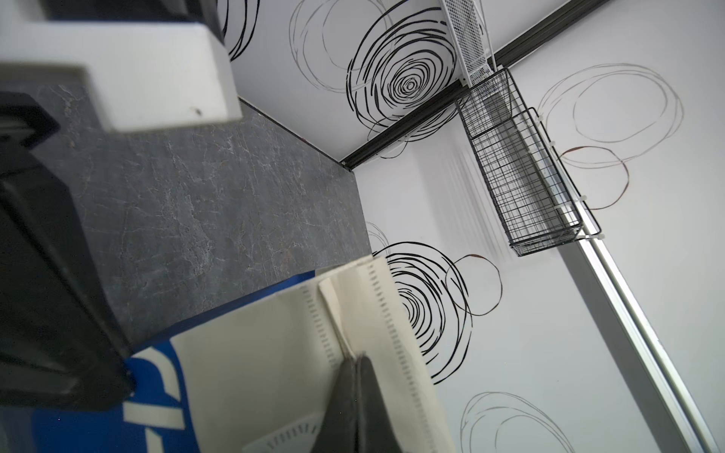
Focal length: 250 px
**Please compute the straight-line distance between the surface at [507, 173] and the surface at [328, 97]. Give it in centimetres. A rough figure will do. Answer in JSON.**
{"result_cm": 42}

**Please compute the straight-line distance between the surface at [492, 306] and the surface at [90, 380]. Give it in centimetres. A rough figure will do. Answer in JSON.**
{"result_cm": 60}

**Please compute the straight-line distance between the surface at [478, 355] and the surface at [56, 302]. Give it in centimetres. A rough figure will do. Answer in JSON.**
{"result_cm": 62}

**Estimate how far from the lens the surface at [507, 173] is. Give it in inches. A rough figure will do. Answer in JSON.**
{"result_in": 21}

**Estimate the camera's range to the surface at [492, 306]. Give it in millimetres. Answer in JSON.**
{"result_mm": 533}

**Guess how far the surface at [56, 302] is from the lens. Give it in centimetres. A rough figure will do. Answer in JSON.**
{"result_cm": 8}

